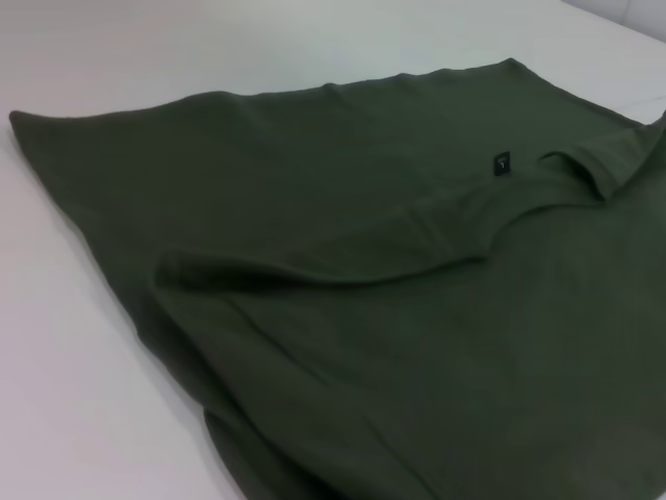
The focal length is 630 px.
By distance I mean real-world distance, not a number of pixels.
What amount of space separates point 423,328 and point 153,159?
8.78 inches

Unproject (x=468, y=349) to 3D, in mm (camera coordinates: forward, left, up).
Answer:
(320, -72, -48)

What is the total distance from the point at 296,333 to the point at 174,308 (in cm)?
6.2

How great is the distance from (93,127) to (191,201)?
11.7 cm

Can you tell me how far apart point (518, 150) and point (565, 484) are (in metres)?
0.33

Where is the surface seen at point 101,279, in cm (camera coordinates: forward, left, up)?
(32.7, 11.5, -1.3)

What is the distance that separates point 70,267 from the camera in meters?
0.33

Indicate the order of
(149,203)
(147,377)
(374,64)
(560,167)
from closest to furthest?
(147,377), (149,203), (560,167), (374,64)

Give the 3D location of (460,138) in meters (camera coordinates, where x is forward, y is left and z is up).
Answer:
(0.529, -0.112, 0.097)

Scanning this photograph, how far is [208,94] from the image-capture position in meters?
0.53

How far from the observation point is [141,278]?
0.33 m

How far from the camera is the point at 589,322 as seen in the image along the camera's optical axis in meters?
0.35

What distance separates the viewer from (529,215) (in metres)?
0.44

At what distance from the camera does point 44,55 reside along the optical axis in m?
0.55

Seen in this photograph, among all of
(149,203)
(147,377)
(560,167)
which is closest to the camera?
(147,377)

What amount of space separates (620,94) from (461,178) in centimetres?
31.3

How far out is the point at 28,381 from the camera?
270mm

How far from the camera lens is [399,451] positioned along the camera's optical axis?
262 millimetres

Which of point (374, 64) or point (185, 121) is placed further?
point (374, 64)

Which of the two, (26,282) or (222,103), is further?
(222,103)

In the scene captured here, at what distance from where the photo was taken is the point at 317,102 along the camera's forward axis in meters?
0.55

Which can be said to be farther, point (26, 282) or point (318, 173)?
point (318, 173)

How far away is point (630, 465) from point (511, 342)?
79 millimetres
